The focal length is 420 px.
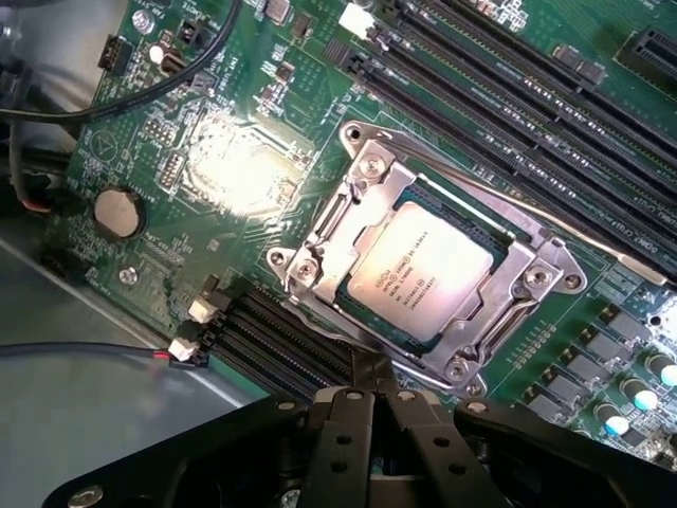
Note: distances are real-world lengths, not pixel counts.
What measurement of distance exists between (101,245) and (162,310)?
0.039 m

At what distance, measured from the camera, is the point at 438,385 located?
16.2 centimetres

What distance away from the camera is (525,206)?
0.463 feet

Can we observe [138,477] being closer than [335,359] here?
Yes

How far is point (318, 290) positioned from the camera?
15.7 centimetres

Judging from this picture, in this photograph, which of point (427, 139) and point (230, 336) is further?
point (230, 336)

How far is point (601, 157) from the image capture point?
131 millimetres

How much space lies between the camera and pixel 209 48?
12.9 centimetres

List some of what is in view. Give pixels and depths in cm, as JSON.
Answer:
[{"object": "socket", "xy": [318, 237], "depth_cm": 15.4}, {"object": "cpu", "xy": [427, 270], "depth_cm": 14.7}]

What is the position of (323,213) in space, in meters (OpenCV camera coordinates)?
(-0.005, -0.017, 0.152)

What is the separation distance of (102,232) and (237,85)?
0.274 feet

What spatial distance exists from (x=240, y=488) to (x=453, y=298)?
92mm

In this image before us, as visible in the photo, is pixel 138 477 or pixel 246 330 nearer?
pixel 138 477

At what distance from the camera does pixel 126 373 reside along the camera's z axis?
0.580 feet

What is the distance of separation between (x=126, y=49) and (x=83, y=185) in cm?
5.9

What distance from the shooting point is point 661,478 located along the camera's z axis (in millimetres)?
75

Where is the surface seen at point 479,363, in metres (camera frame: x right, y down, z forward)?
(0.053, 0.039, 0.155)

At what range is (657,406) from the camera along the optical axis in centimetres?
15.2
